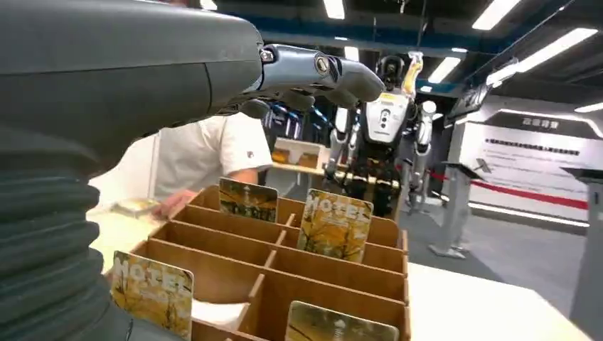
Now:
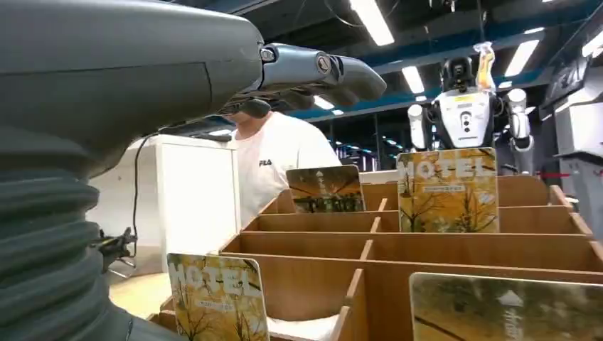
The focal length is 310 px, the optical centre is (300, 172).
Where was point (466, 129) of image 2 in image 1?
[383, 125]
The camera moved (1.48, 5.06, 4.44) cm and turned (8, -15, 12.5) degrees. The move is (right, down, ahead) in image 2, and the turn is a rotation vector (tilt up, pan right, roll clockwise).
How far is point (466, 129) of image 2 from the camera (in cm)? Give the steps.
Match in image 1: (383, 125)
Lens distortion: small
Without the rotation = (383, 125) rotated by (-8, 15, -12.5) degrees = (467, 138)
Shift in y = 138 - 129 = 9 px, too small to triangulate
Depth ≈ 199.9 cm
